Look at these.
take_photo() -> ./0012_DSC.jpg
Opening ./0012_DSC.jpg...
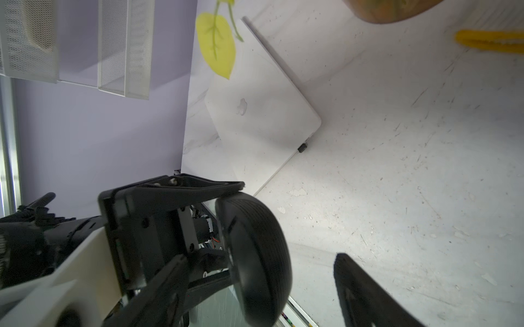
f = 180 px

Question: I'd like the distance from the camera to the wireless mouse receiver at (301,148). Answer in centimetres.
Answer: 28.9

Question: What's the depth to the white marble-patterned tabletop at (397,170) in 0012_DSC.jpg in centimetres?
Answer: 20.7

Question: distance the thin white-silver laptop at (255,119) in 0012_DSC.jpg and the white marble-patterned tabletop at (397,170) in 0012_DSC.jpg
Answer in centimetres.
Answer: 24.0

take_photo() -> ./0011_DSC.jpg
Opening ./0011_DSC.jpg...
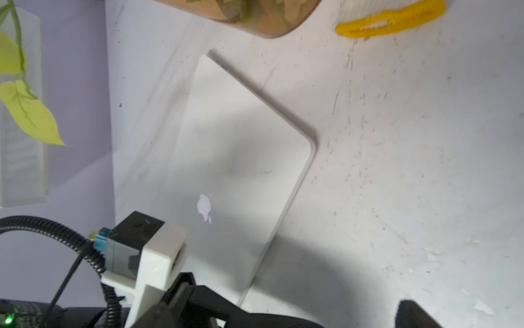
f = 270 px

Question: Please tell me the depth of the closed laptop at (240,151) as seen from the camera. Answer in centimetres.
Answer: 30.5

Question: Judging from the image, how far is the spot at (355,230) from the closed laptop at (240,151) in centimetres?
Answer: 14.6

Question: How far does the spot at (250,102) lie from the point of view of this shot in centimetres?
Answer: 29.3

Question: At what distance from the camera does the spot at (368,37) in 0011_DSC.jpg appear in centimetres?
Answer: 20.7

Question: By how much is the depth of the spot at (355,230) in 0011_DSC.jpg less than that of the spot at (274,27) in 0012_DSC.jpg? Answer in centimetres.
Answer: 12.1

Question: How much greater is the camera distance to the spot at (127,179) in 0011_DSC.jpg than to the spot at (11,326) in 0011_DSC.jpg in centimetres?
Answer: 41.0

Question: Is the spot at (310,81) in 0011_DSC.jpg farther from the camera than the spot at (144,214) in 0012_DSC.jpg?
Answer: yes

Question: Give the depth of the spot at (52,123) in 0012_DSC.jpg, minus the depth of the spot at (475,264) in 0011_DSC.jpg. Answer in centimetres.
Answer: 30.6

